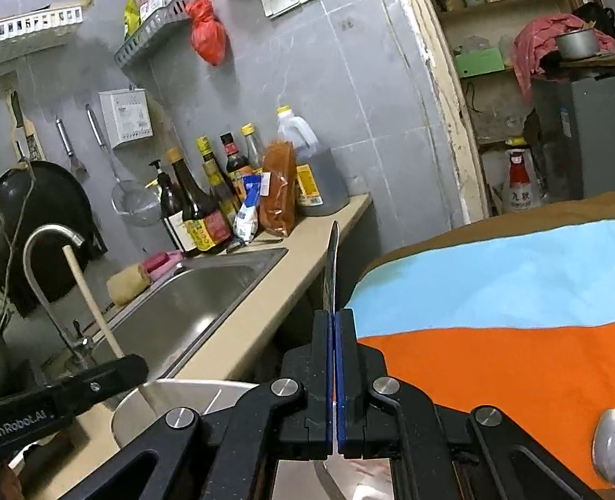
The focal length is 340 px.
Q1. Distance from camera to the point at (x=489, y=137): does it exceed 0.9 metres?
A1. Yes.

Q2. In terms of distance from the camera, by what margin does the striped cloth at pixel (x=568, y=297) exceed the point at (x=339, y=371) in meters?
A2. 0.154 metres.

Q3. What's the distance to the point at (x=499, y=205) from the camera position in meters?
A3. 1.675 metres.

Q4. Determine whether the point at (x=507, y=74) or the point at (x=124, y=211) is closer to the camera.
A4. The point at (x=124, y=211).

Q5. depth of the point at (x=432, y=310) relative to the point at (x=457, y=341), how much more
Measure in meters.
A5. 0.046 metres.

Q6. Please compute the straight-line distance between the point at (x=432, y=310) and the striped cloth at pixel (x=568, y=297). Measure in meters.
A6. 0.142 metres.

